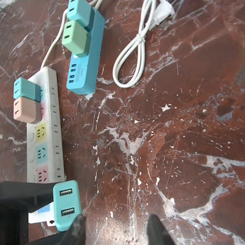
[INFO] the white power strip @ 54,118 along-axis offset from fingertips: 26.9 centimetres
